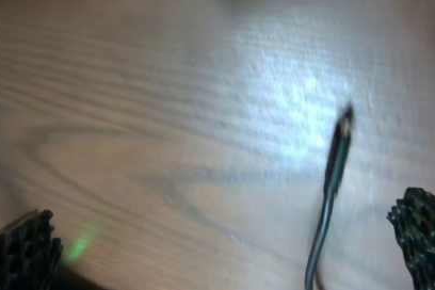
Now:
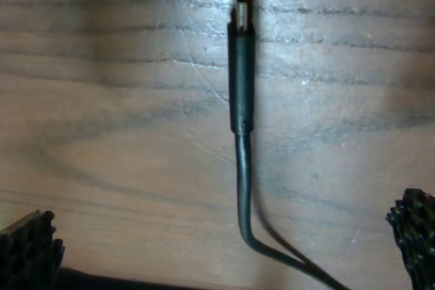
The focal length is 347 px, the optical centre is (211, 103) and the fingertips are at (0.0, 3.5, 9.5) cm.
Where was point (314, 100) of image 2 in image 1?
[376, 187]
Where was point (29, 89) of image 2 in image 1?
[189, 140]
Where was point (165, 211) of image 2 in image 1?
[241, 254]
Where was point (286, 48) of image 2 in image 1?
[364, 152]
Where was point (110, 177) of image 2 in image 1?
[213, 216]
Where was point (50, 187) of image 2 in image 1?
[160, 214]
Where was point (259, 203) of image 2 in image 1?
[318, 260]
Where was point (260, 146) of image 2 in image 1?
[334, 212]
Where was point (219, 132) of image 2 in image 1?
[305, 197]
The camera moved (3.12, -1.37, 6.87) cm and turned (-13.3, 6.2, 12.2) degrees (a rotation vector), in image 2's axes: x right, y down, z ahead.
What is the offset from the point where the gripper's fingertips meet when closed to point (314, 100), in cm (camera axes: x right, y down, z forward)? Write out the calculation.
Same point in image 1: (376, 187)
Lens distortion: small
With the camera's turn undone = (376, 187) rotated by (13.3, -6.2, -12.2) degrees = (335, 73)
Disparity in y = 73 − 100 = -27 px
Pixels from centre = 73 − 103 = -30 px
Depth = (focal length × move down − pixels from centre × move ahead) / disparity = (347 × (-1.37) − (-30) × 6.87) / (-27) = (-475.39 − (-206.1)) / (-27) = -269.29 / (-27) = 10.0 cm
Right of the camera = (x − centre x) × depth / focal length = (314 − 211) × 10.0 / 347 = 3.0 cm
Down from the camera = (y − centre y) × depth / focal length = (100 − 103) × 10.0 / 347 = -0.1 cm
Offset = (right, down, depth) − fingertips = (3.0, -0.1, 10.0) − (0.0, 3.5, 9.5) = (3.0, -3.6, 0.5) cm
Between the fingers? no
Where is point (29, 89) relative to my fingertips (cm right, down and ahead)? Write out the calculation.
Same point in image 1: (189, 140)
Lens distortion: small
With the camera's turn undone = (189, 140) rotated by (13.3, -6.2, -12.2) degrees = (151, 68)
Disparity in x = 151 − 29 = 122 px
Pixels from centre = 151 − 211 = -60 px
Depth = (focal length × move right − pixels from centre × move ahead) / disparity = (347 × 3.12 − (-60) × 6.87) / 122 = (1082.64 − (-412.2)) / 122 = 1494.84 / 122 = 12.3 cm
Right of the camera = (x − centre x) × depth / focal length = (29 − 211) × 12.3 / 347 = -6.5 cm
Down from the camera = (y − centre y) × depth / focal length = (89 − 103) × 12.3 / 347 = -0.5 cm
Offset = (right, down, depth) − fingertips = (-6.5, -0.5, 12.3) − (0.0, 3.5, 9.5) = (-6.5, -4.0, 2.8) cm
Between the fingers? no
